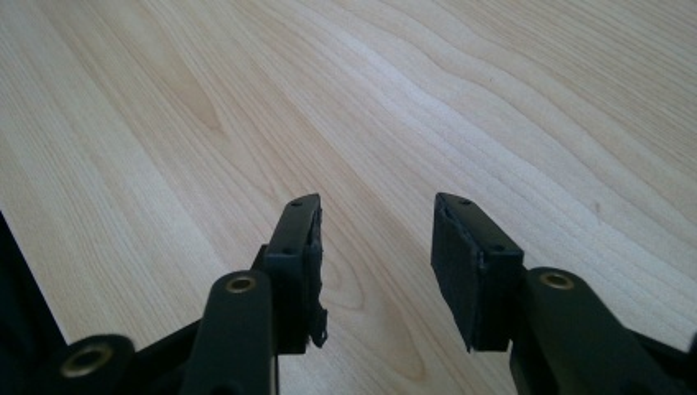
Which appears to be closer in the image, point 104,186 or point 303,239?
point 303,239

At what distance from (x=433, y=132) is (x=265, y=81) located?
0.09m

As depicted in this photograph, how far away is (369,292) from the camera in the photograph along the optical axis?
0.506 ft

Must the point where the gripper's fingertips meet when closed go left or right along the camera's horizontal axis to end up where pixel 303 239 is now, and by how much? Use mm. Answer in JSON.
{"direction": "left", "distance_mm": 19}

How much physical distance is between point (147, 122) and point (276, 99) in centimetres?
7.5

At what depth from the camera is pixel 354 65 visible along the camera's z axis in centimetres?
19.0

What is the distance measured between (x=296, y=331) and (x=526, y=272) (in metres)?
0.05

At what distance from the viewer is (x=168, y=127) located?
19.5 cm

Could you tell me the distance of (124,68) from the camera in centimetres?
21.3

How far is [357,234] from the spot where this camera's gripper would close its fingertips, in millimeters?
51

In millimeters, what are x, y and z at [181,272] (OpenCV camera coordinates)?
(-79, 35, 169)

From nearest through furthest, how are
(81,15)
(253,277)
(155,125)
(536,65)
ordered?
1. (253,277)
2. (536,65)
3. (155,125)
4. (81,15)

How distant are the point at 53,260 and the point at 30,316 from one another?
0.04 metres

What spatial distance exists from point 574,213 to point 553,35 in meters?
0.09

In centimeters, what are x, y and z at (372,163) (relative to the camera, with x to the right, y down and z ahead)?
(1.2, -1.7, 17.2)

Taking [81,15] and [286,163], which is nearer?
[286,163]

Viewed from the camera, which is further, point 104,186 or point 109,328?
point 104,186

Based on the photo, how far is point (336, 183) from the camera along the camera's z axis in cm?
17.1

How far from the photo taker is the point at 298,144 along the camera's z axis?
18.0 centimetres

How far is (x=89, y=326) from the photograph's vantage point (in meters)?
0.17

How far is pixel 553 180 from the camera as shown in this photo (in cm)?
15.8

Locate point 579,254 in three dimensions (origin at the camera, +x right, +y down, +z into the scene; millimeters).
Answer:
(97, 23, 148)

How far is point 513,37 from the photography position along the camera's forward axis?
0.597 feet

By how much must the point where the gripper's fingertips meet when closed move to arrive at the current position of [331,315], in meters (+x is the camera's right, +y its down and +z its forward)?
(-0.016, 0.042, 0.041)

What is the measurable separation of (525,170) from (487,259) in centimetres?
10.8

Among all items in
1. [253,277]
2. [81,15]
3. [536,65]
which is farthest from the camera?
[81,15]

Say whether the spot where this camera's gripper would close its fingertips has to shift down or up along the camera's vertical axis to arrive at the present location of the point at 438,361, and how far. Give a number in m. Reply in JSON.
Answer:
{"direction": "down", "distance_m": 0.057}
